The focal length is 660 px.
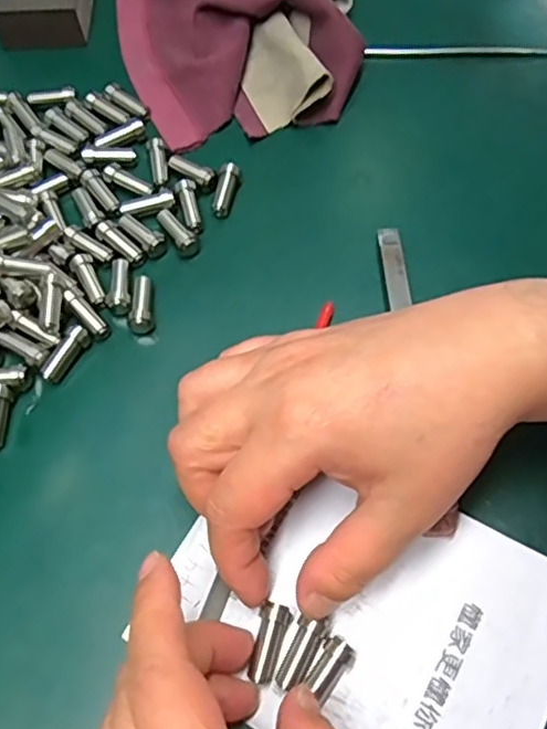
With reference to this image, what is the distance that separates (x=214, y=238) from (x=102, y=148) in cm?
7.6

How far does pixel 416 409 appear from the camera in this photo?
20.5cm

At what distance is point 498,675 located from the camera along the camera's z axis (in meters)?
0.23

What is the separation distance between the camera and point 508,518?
25.6 centimetres

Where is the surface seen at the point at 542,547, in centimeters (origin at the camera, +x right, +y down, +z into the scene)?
(10.2, 6.9, 25.0)

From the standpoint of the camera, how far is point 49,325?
0.937 ft

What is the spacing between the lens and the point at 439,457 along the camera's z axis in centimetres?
20.7

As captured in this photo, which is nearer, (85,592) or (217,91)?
(85,592)

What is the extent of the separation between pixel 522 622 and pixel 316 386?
4.66 inches

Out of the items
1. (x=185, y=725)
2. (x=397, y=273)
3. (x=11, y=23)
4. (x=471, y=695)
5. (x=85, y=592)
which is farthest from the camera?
(x=11, y=23)

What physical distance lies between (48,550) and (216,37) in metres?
0.28

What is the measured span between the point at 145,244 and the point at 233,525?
0.15m

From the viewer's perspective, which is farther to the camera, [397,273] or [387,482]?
[397,273]

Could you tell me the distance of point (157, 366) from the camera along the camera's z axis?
297mm

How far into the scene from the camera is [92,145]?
336 millimetres

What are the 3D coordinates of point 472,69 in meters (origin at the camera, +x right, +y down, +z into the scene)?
(0.107, -0.159, 0.354)

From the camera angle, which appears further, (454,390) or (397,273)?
(397,273)

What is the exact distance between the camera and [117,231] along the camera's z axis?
12.39 inches

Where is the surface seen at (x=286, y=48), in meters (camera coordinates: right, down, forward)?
(0.007, -0.167, 0.346)

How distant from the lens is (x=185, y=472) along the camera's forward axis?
0.757ft

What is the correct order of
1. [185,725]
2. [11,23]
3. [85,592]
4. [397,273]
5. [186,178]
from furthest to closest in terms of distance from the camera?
[11,23] > [186,178] > [397,273] > [85,592] > [185,725]

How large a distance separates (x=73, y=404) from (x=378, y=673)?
16.4 cm

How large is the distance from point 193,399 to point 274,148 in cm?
16.4
